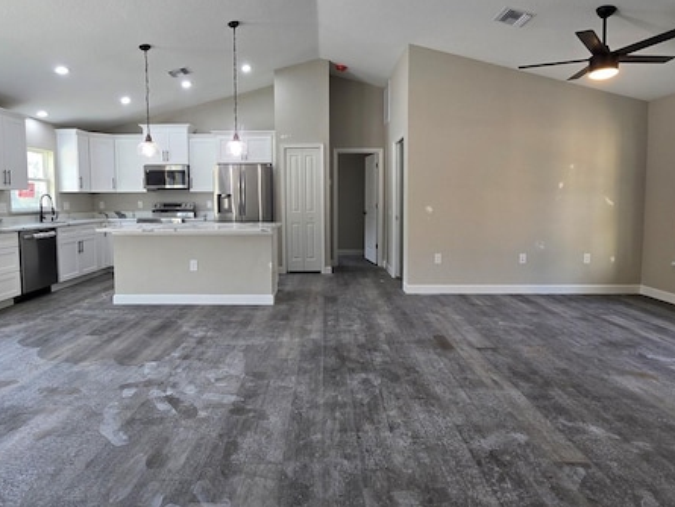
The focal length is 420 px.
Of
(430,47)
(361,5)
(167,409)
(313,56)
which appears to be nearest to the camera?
(167,409)

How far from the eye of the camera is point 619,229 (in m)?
5.49

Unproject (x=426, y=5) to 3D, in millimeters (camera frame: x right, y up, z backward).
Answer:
(866, 2430, -3947)

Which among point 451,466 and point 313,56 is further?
point 313,56

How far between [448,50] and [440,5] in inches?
47.0

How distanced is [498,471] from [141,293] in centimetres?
420

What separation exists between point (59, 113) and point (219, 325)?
15.0 ft

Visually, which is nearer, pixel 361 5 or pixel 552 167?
pixel 361 5

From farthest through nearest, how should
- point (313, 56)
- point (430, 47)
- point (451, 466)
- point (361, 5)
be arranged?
point (313, 56) > point (430, 47) > point (361, 5) > point (451, 466)

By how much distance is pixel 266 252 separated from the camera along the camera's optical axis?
4.82 meters

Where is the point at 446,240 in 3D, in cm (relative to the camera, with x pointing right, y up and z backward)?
(139, 19, -542)

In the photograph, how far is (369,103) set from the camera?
23.7 ft

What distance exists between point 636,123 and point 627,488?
4.97 meters

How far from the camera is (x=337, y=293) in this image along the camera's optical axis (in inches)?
214

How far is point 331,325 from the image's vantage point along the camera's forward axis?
408cm

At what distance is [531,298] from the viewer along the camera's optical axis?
17.2ft

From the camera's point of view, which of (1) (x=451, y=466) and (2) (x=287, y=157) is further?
(2) (x=287, y=157)

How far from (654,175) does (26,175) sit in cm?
797

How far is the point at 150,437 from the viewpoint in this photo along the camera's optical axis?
7.13 feet

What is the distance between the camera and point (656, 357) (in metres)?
3.39

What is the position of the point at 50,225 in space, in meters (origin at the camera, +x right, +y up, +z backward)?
(-3.86, 0.39, -5.40)

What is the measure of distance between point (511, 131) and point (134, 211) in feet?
20.8

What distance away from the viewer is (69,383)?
109 inches
